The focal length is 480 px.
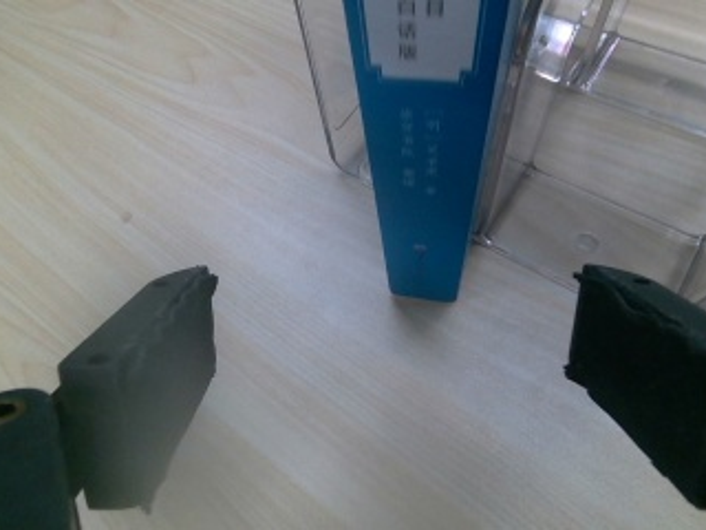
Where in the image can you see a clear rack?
(645, 100)

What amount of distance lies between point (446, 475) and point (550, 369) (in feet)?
0.19

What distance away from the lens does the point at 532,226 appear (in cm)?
21.2

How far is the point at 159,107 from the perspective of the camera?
27.3 cm

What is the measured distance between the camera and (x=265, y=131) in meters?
0.26

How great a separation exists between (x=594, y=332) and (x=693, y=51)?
0.23 meters

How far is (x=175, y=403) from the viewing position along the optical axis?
7.9 centimetres

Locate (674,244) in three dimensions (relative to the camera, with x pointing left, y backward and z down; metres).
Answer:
(-0.135, -0.201, -0.009)

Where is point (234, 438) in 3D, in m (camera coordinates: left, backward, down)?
(0.047, -0.192, 0.070)

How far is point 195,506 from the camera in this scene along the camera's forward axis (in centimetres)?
18.3

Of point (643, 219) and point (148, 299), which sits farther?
point (643, 219)

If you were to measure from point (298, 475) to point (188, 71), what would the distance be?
0.764 feet

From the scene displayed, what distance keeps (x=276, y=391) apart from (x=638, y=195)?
179mm

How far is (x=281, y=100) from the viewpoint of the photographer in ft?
0.86

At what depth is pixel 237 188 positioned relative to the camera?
0.793 ft

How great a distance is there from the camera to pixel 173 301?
0.267ft

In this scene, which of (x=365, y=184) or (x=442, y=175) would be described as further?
(x=365, y=184)

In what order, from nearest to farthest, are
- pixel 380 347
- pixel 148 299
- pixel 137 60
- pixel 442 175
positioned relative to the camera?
1. pixel 148 299
2. pixel 442 175
3. pixel 380 347
4. pixel 137 60
